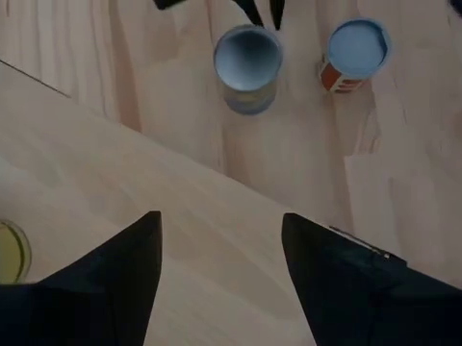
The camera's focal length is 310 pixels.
object width the can seen at 248,56: 0.061 m.
